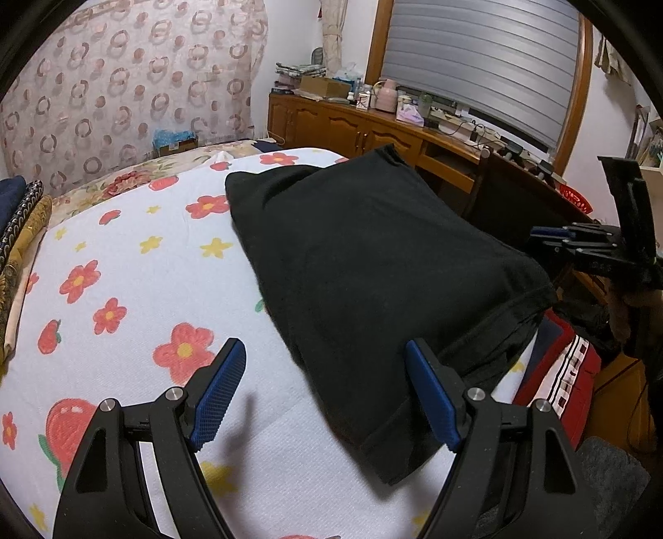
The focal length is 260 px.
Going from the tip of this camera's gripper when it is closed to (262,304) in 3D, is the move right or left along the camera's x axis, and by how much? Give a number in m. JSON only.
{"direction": "left", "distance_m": 0.045}

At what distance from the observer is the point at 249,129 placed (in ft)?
5.970

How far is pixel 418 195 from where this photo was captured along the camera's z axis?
27.4cm

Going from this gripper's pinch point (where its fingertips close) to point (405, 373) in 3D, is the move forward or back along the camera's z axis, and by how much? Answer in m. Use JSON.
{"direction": "back", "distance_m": 0.019}

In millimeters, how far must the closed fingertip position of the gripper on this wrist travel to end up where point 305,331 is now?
23

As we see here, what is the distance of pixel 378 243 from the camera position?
19.2cm

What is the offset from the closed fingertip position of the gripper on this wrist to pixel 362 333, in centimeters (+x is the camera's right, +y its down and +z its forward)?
(2.0, -0.7, 0.2)

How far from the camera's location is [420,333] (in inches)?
4.92

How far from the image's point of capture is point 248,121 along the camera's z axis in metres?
1.764

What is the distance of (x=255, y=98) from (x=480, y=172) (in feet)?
6.256

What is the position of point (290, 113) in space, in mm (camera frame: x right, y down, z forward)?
(-266, -1293, 1683)

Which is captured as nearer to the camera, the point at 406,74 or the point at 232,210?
the point at 232,210

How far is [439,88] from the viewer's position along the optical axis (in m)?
1.202

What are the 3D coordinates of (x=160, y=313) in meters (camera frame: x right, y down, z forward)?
(-0.121, 0.025, 0.161)

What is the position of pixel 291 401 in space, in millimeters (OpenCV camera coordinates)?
(-19, 70, 136)

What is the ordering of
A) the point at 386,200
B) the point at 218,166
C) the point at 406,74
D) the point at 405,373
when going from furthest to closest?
the point at 406,74 → the point at 218,166 → the point at 386,200 → the point at 405,373

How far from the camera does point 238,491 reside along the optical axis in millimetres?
94

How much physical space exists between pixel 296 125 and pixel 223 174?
171.0 centimetres

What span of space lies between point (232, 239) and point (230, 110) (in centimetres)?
201.0

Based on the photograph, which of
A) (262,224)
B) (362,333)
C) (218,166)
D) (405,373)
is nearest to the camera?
(405,373)

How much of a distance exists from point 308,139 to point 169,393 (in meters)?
1.910

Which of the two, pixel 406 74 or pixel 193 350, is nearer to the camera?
pixel 193 350

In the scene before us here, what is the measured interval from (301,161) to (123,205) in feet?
0.918

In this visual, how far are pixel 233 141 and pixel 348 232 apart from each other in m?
2.077

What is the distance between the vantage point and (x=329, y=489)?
0.102 m

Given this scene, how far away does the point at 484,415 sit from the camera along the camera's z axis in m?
0.059

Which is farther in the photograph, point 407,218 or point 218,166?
point 218,166
